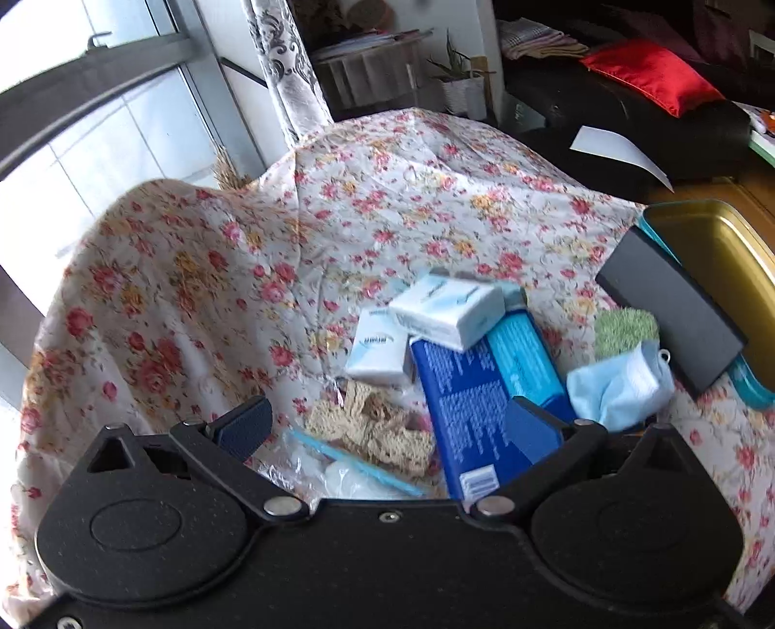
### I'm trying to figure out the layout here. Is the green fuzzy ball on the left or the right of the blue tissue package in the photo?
right

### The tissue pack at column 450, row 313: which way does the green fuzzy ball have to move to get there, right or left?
left

